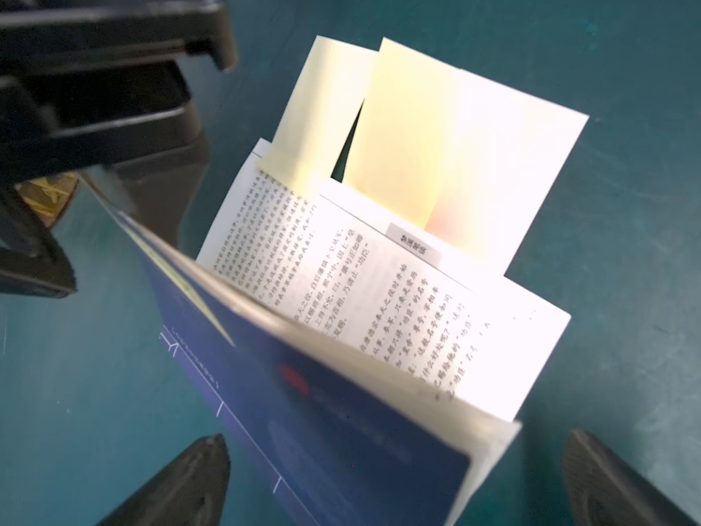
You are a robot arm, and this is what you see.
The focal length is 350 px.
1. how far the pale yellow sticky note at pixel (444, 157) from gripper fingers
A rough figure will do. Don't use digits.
ten centimetres
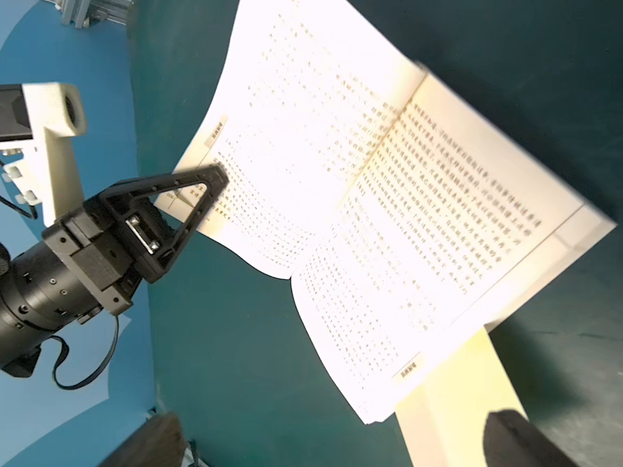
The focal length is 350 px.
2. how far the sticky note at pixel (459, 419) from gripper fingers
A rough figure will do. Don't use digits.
twelve centimetres
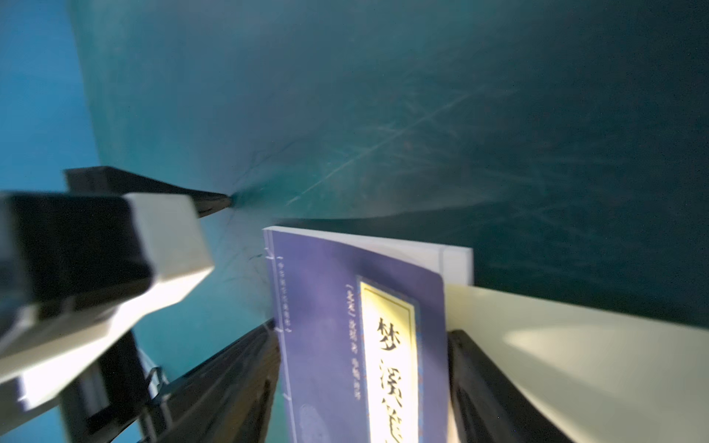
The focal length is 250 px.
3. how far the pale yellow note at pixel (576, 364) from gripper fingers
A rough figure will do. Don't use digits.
seven centimetres
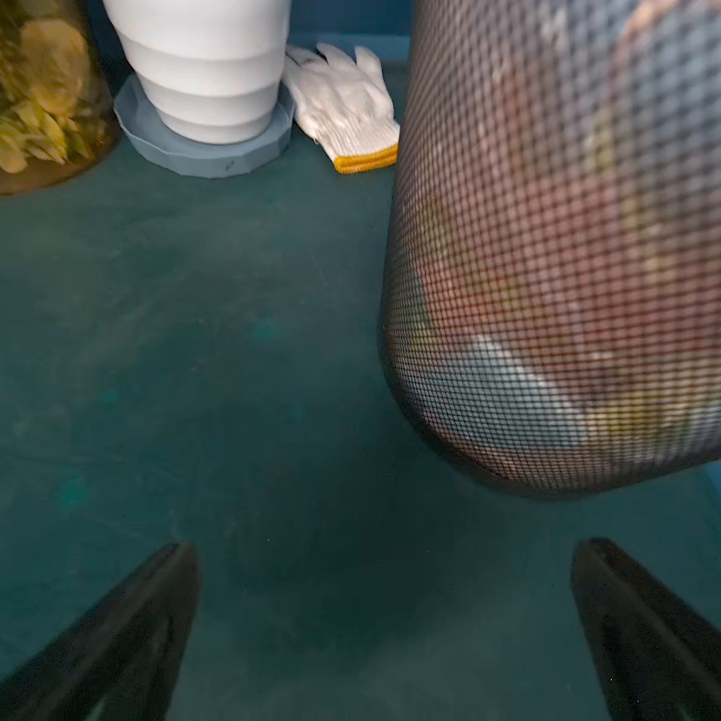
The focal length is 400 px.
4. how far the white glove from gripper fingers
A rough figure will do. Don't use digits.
thirty-six centimetres
